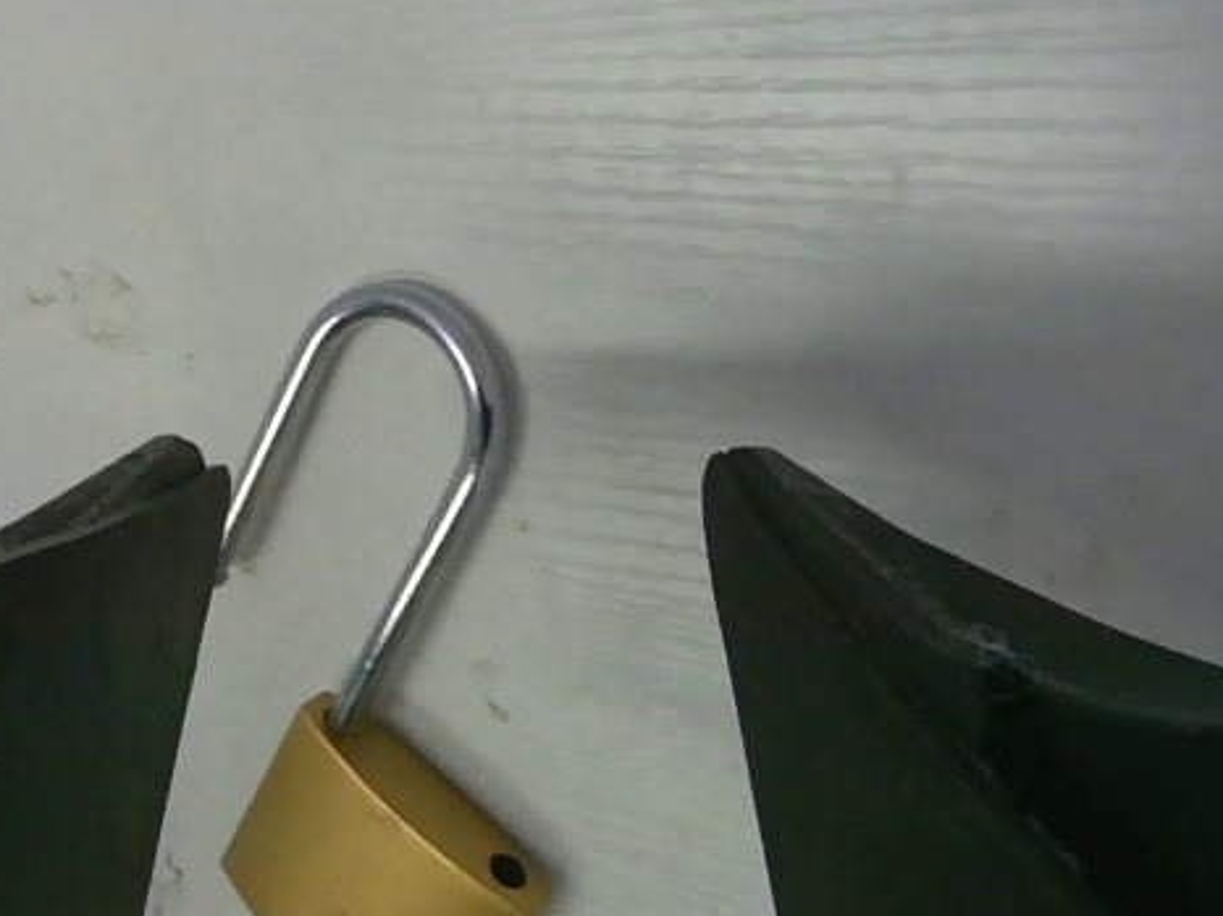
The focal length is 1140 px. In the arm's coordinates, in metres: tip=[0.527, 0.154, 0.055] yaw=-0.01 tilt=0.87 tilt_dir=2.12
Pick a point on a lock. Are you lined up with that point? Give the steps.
Lock: at (376, 867)
Where the gripper would land if lowered straight down: (600, 401)
Offset right in the picture ≈ -0.035 m
Offset up in the picture ≈ -0.087 m
Picture right, in the arm's axes = (cos(yaw), sin(yaw)) = (cos(-0.01), sin(-0.01)) = (1.000, -0.010)
Picture up, in the arm's axes = (-sin(yaw), cos(yaw)) = (0.010, 1.000)
Move = offset right × picture right + offset up × picture up = -0.035 × (1.000, -0.010) + (-0.087) × (0.010, 1.000) = (-0.036, -0.087) m
New position = tip + move = (0.527, 0.154) + (-0.036, -0.087) = (0.491, 0.067) m
Distance to move = √((-0.036)² + (-0.087)²) = 0.094 m
Lined up (within 0.02 m)? 0.094 ≥ 0.02, so no
